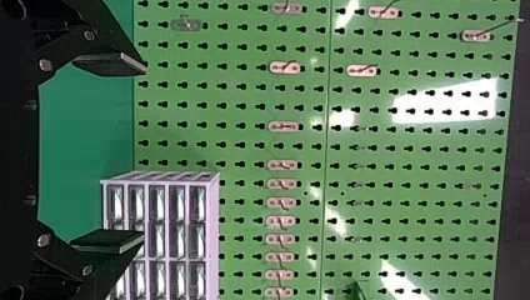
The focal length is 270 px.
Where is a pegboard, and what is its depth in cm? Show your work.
Position in the image: (394, 146)
Edge pixels: (136, 149), (504, 149)
Apparent size = 504 − 136 = 368 px
True size ≈ 97.8 cm
Distance from the camera = focal length × true size / apparent size = 270 × 97.8 / 368 = 71.8 cm
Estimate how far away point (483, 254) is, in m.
0.74
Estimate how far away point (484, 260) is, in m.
0.74
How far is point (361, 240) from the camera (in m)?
0.73
